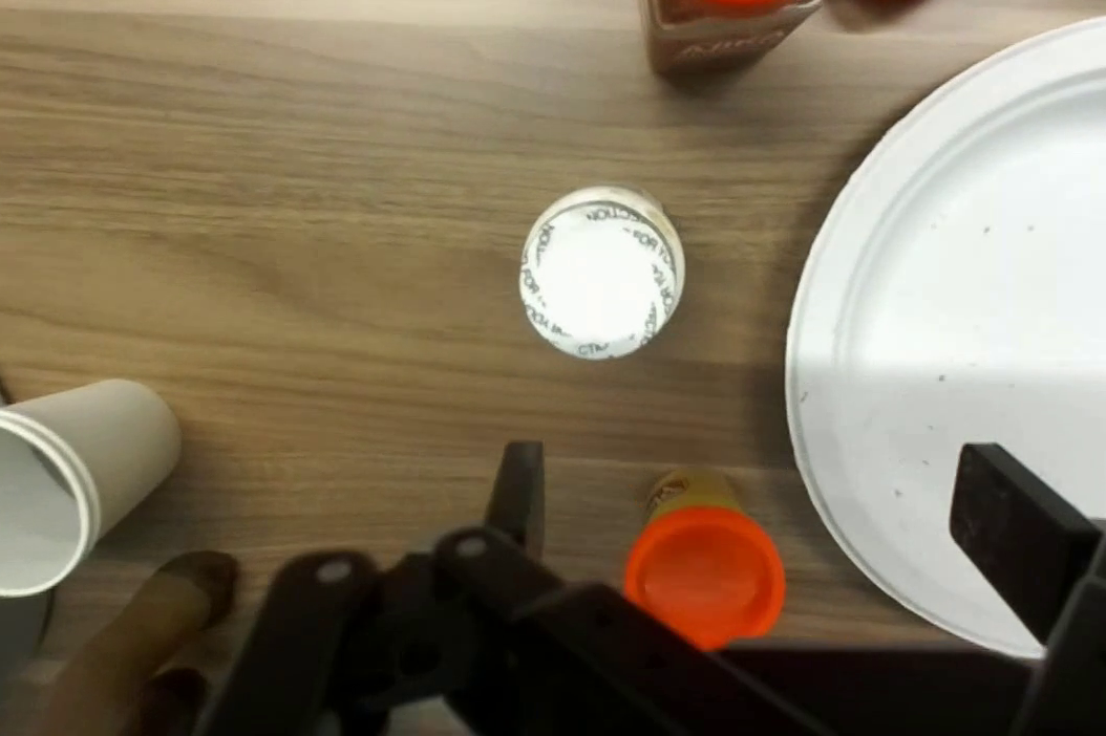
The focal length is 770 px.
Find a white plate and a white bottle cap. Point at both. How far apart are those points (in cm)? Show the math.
White plate: pixel (1035, 304), depth ≈ 27.0 cm
White bottle cap: pixel (600, 265), depth ≈ 19.1 cm
Gap across the image ≈ 15.2 cm
Depth gap = 27.0 - 19.1 = 7.9 cm
Total distance = sqrt(gap across the image^2 + depth gap^2) = sqrt(15.2^2 + 7.9^2) = 17.1 cm
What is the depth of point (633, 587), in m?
0.235
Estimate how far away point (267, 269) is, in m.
0.282
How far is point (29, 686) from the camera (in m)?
0.335
